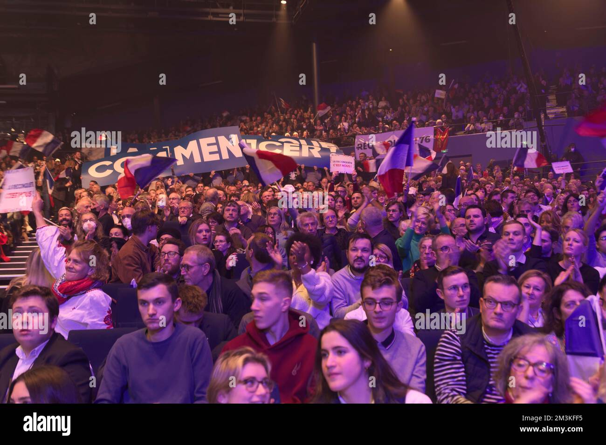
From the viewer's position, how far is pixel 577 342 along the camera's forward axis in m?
3.41

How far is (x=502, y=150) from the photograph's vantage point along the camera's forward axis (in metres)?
18.2

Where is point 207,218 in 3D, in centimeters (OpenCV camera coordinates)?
(-110, -5, 725)

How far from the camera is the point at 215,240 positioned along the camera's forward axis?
6.45 m

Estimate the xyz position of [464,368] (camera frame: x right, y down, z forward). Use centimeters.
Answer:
(86, 78, 335)

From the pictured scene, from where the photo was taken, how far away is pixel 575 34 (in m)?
21.7

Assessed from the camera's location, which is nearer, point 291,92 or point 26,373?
point 26,373

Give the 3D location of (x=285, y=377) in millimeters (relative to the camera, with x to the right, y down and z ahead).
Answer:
(-95, 842, 3412)

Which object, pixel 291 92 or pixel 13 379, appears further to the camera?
pixel 291 92

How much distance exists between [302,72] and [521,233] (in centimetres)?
1937

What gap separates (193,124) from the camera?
2322 cm

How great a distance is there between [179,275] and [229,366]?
253cm

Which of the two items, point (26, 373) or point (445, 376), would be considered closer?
point (26, 373)

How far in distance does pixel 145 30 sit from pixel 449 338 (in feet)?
66.8

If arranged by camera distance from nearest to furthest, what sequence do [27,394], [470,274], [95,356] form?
[27,394] → [95,356] → [470,274]

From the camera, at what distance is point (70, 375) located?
126 inches

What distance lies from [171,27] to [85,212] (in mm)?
15183

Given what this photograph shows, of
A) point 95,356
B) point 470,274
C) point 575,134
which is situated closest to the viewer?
point 95,356

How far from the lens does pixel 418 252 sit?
6.29 meters

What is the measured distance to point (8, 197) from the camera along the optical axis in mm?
6301

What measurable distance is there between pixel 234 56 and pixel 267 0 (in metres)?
3.94

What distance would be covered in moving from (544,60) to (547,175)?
24.8ft

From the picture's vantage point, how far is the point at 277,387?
3.12 meters
